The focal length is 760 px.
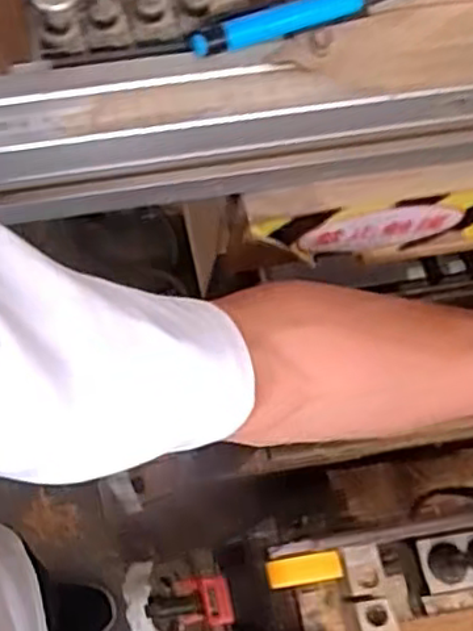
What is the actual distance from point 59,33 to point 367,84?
13.5 centimetres

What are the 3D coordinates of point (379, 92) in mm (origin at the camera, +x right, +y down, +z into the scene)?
(60, -98, 342)

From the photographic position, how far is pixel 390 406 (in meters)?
0.43

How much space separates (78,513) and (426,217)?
1.17 m

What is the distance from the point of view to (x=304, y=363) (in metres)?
0.39

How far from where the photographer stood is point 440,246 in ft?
1.75

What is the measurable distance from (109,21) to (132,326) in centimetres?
13.4

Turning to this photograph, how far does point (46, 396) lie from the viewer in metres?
0.26

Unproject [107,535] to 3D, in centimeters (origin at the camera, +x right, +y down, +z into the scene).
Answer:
(-25.5, 42.3, 146.6)

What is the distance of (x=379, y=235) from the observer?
0.50m

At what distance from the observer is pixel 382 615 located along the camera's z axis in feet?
1.77

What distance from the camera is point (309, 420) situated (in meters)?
0.41

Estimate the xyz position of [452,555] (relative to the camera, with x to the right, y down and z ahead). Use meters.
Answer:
(0.163, 0.186, 0.638)

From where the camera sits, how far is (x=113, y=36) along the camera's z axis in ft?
1.05

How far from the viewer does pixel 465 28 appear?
0.35 meters
